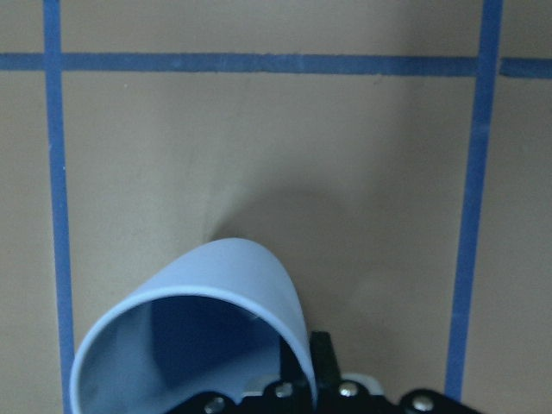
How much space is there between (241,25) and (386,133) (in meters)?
0.098

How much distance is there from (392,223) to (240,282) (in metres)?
0.111

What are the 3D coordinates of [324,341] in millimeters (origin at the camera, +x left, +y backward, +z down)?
(-17, -147, 50)

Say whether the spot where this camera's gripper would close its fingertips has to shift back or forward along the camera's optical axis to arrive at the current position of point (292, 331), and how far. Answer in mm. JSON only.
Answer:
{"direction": "back", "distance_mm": 25}

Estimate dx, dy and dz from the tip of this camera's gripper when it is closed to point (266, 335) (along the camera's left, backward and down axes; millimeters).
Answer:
(19, -52, 10)

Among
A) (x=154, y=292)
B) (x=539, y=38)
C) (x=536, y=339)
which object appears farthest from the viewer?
(x=536, y=339)

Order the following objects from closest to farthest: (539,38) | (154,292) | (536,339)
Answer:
1. (154,292)
2. (539,38)
3. (536,339)

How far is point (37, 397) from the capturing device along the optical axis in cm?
25.9

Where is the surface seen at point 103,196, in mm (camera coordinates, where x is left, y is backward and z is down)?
(104, -235, -6)

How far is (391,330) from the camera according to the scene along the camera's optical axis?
0.232 metres

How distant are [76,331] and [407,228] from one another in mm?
211

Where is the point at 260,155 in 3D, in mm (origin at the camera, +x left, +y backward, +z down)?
(11, -224, -28)

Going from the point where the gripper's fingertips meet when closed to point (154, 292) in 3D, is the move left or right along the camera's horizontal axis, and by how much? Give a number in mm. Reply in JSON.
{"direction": "left", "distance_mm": 54}

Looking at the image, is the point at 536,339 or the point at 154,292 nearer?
the point at 154,292

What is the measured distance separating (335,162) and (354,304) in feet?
0.273

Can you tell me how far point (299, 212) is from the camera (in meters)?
0.226

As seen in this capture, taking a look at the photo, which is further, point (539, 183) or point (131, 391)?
point (539, 183)

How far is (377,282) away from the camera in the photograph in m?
0.228

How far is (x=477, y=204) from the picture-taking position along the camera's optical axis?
21.7cm

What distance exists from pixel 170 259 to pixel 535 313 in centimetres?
21.1

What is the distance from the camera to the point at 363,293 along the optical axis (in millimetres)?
230

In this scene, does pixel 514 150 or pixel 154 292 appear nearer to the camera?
pixel 154 292

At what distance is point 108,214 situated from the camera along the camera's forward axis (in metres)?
0.236

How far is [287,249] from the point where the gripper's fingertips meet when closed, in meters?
0.078

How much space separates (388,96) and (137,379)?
18.0 centimetres

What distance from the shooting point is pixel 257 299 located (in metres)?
0.135

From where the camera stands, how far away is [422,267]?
0.225 meters
